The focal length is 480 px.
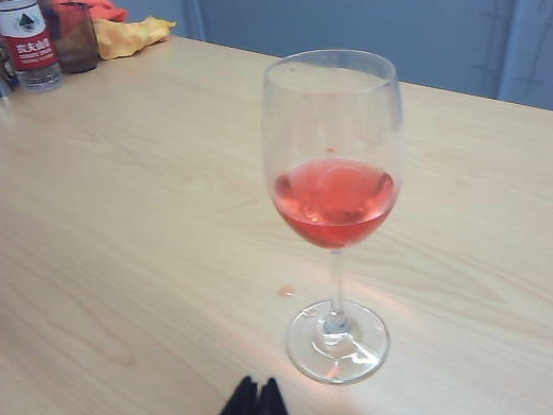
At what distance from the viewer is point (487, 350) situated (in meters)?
0.327

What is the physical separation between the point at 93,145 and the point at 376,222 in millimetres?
481

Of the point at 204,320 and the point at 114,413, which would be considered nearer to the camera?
the point at 114,413

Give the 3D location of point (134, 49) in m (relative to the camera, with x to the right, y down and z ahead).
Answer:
(-0.261, -0.292, 0.914)

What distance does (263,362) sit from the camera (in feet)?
1.106

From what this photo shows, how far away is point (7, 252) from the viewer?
0.466m

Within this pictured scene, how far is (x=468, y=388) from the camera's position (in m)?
0.305

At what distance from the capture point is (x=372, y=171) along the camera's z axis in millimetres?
237

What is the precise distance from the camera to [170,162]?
57.8cm

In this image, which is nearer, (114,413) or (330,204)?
(330,204)

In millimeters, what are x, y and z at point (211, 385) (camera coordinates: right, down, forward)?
(-43, 120, 327)

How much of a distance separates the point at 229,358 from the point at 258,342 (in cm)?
2.3

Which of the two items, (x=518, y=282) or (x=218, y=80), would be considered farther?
(x=218, y=80)

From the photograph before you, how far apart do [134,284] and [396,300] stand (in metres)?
0.217

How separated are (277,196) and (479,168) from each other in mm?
341

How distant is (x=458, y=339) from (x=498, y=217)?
0.516ft

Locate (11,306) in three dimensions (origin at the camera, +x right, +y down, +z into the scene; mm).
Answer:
(-215, 80, 407)

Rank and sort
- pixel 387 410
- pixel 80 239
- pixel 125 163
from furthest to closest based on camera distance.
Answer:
pixel 125 163
pixel 80 239
pixel 387 410

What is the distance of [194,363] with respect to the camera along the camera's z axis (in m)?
0.343

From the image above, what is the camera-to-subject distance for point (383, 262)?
0.407 metres

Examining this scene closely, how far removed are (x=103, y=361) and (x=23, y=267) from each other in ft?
0.484

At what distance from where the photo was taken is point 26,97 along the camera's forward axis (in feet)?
2.566

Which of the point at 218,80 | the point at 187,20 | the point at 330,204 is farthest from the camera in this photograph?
the point at 187,20
